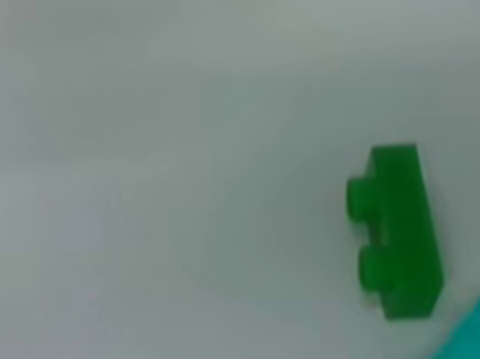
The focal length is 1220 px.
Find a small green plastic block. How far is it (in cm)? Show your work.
Pixel: (402, 270)
Endpoints: (379, 147), (408, 316)
Apparent size = √((408 − 379)² + (316 − 147)²) = 171 px
Physical size ≈ 3.4 cm
Depth = focal length × physical size / apparent size = 1220 × 3.4 / 171 = 24.3 cm
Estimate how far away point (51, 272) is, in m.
0.24
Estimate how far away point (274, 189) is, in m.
0.26
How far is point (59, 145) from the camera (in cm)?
25.8
